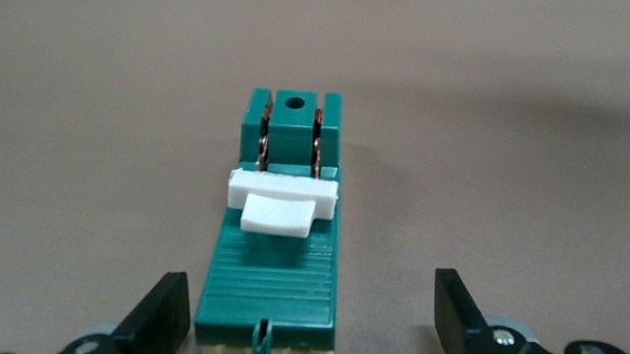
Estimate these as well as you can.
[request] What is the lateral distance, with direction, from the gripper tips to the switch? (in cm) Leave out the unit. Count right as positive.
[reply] -1.1
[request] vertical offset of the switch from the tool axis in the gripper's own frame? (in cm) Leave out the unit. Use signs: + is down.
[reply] -2.5
